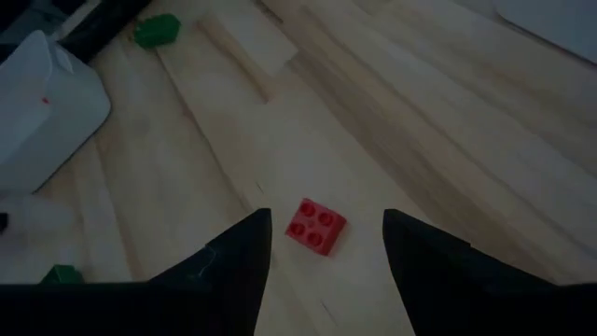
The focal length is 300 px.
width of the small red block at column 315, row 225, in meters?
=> 0.04m
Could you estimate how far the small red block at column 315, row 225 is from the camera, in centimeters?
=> 22cm, roughly.
